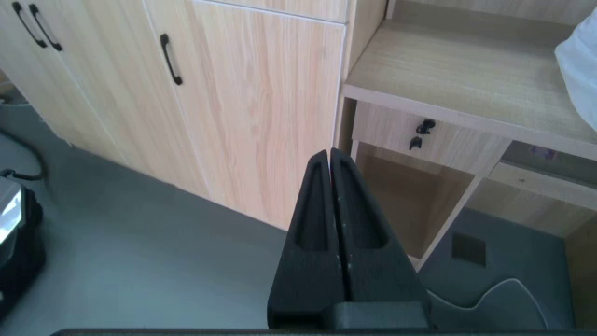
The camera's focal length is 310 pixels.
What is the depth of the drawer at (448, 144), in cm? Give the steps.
Actual size ≈ 26.5 cm
Edge pixels: (355, 120), (499, 158)
Size in the image = sqrt((499 - 355)^2 + (158 - 120)^2) = 149 px
Depth = focal length * actual size / size in the image = 310 * 26.5 / 149 = 55.1 cm
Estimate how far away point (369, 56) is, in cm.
62.1
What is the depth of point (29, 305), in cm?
92.8
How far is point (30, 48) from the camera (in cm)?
85.9
